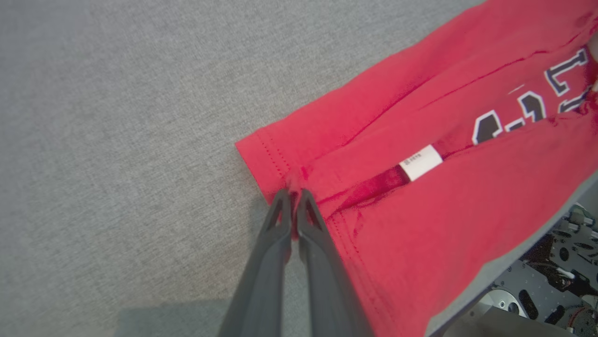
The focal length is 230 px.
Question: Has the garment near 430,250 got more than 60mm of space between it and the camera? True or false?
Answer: True.

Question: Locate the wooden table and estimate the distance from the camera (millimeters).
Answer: I can't see the wooden table here.

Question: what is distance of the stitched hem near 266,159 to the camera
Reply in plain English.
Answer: Estimated at 120mm.

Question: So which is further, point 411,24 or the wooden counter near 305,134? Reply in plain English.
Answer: I can't tell, because I don't see any wooden counter.

